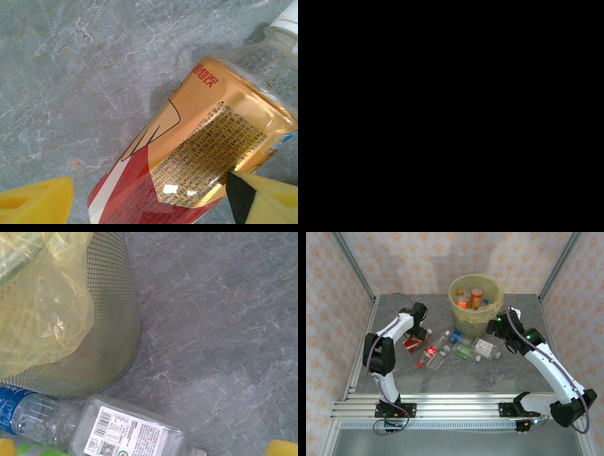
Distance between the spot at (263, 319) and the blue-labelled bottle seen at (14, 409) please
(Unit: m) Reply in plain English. About 0.379 metres.
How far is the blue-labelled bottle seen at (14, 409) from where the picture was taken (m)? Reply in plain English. Maybe 0.317 metres.
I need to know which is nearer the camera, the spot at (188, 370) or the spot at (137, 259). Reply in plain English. The nearer one is the spot at (188, 370).
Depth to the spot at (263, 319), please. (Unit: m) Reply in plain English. Depth: 0.388 metres.
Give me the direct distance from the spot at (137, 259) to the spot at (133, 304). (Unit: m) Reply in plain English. I'd say 0.175 metres.
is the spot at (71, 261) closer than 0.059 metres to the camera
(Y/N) N
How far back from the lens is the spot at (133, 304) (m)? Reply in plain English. 0.329 metres or so.
